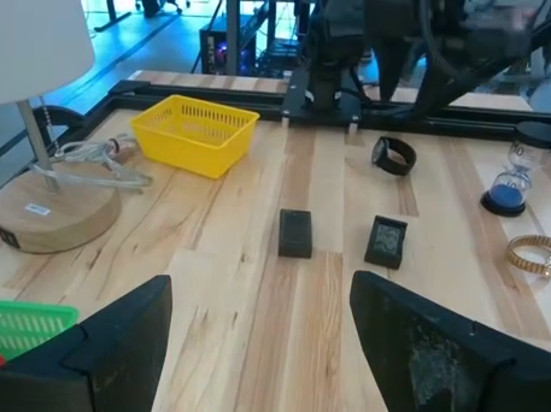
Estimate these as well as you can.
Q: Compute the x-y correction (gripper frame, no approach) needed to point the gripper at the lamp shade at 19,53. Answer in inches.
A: The gripper should go 7.0 inches to the left and 3.0 inches up.
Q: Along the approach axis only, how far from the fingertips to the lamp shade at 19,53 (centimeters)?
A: The lamp shade at 19,53 is 23.6 centimeters ahead.
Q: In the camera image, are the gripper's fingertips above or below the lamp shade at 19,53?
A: In the camera image, the gripper's fingertips are below the lamp shade at 19,53.
